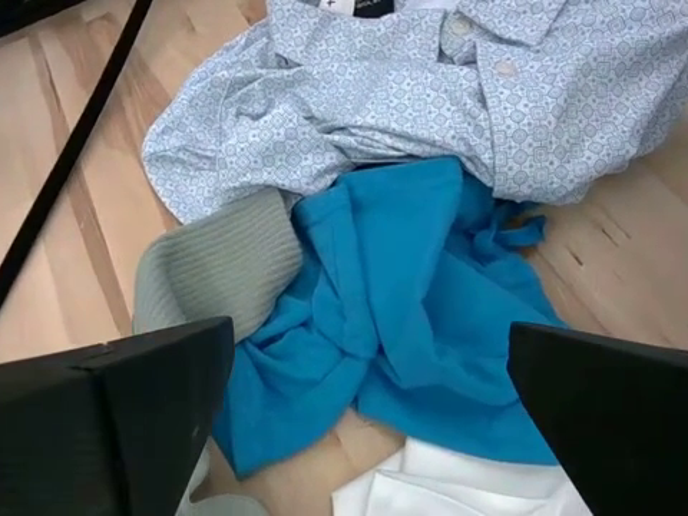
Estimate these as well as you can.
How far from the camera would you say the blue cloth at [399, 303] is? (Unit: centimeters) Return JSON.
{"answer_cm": 23.8}
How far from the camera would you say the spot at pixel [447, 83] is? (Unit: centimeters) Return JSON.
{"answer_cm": 27.3}
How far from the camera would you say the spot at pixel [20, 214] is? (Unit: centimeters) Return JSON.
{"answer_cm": 35.3}
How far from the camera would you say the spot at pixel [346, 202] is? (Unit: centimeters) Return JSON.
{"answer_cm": 26.4}
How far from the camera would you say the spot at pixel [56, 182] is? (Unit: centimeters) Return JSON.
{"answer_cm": 35.4}
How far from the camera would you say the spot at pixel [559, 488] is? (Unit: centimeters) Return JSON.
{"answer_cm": 23.0}
